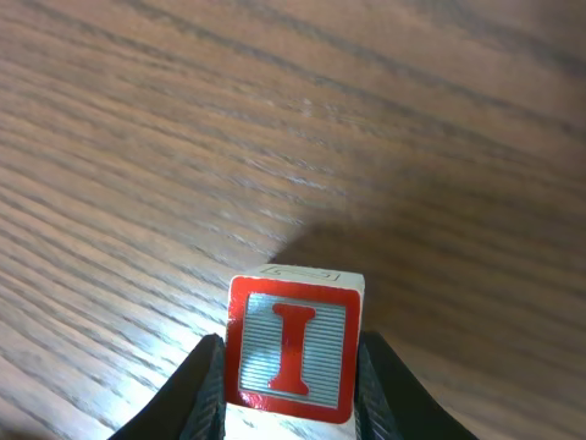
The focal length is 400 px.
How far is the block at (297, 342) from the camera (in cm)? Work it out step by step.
True size ≈ 2.7 cm
Edges: (227, 336), (356, 348)
Apparent size = √((356 - 227)² + (348 - 336)²) = 130 px
Depth = focal length × true size / apparent size = 400 × 2.7 / 130 = 8.3 cm
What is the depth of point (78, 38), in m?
0.134
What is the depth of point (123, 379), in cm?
12.7
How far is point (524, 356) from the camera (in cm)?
10.3
